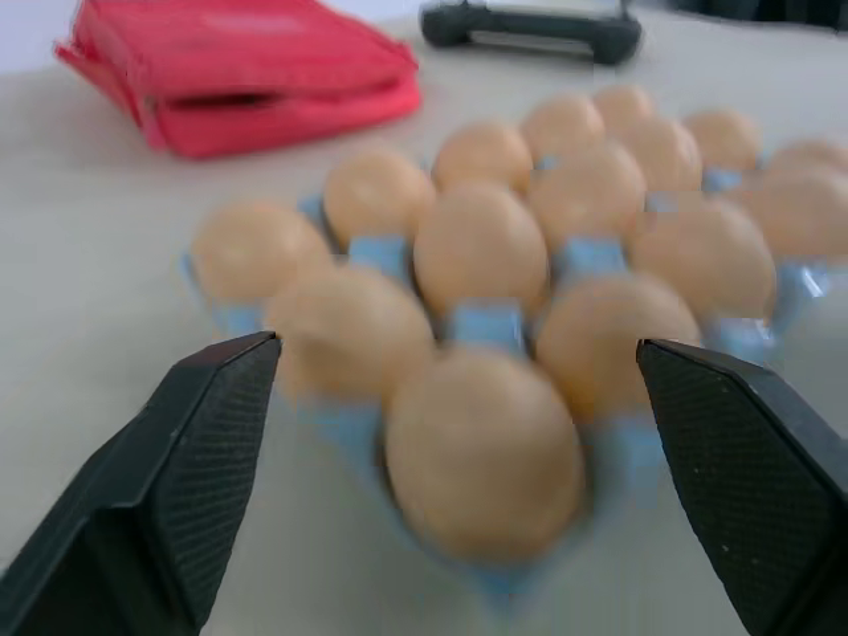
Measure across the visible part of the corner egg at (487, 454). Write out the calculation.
Real size ≈ 3.9 cm
Edges: (383, 454), (583, 454)
Size in pixels = 583 - 383 = 200 px
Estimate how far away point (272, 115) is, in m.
0.313
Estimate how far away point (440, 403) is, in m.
0.098
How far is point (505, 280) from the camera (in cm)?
14.1
